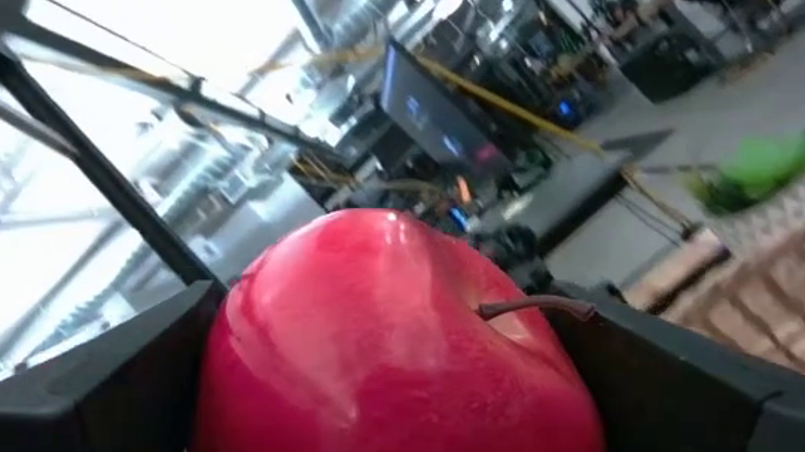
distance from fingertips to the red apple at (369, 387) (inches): 1.6
